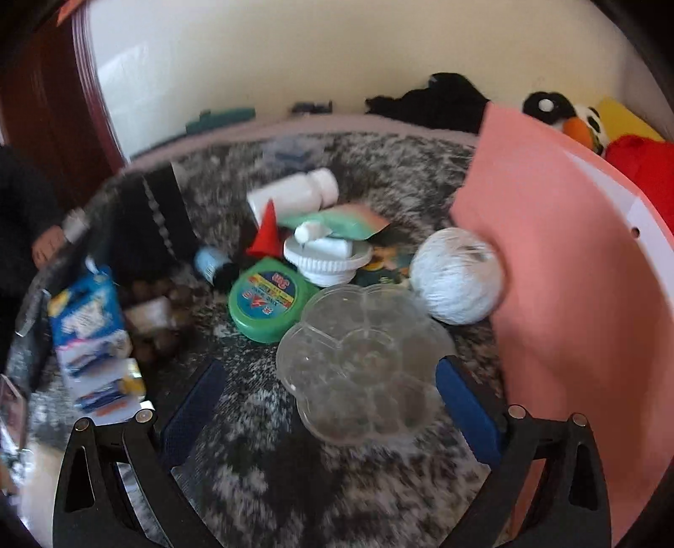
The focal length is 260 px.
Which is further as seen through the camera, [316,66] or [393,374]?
[316,66]

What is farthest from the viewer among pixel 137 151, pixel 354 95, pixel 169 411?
pixel 137 151

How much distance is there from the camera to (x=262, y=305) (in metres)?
0.161

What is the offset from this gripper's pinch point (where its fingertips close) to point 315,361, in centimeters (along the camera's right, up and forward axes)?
(-1.1, -1.0, 2.7)

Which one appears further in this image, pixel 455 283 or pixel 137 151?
pixel 137 151

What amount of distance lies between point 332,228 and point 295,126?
0.341 meters

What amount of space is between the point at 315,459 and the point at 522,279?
0.551ft

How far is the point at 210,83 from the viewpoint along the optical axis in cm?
43.4

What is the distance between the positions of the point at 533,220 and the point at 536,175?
0.030 meters

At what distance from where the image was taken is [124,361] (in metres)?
0.132

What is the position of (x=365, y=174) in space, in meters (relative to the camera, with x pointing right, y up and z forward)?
(0.040, 0.130, 0.280)

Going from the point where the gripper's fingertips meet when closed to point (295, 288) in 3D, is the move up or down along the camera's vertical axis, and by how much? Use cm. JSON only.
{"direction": "up", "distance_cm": 3.5}

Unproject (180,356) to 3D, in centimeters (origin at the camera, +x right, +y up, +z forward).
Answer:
(-10.7, -5.0, 15.7)

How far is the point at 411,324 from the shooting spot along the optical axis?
0.156m

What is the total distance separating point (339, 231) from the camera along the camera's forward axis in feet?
0.557

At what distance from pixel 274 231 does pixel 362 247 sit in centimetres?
6.9

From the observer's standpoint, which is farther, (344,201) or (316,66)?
(316,66)

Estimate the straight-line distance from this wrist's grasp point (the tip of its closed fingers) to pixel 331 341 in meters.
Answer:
0.031

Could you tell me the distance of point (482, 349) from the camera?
15.4cm

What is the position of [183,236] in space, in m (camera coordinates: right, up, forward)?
(-0.120, 0.041, 0.183)

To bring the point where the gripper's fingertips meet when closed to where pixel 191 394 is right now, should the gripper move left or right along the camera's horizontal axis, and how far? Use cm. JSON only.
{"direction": "left", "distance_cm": 5.0}

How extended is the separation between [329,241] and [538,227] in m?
0.139

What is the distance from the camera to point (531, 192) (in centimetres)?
12.0

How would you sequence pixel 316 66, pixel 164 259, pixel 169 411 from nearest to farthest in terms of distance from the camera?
1. pixel 169 411
2. pixel 164 259
3. pixel 316 66

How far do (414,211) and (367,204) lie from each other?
0.047 meters

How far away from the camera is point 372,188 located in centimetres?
26.3

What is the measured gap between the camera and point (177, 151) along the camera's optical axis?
385mm
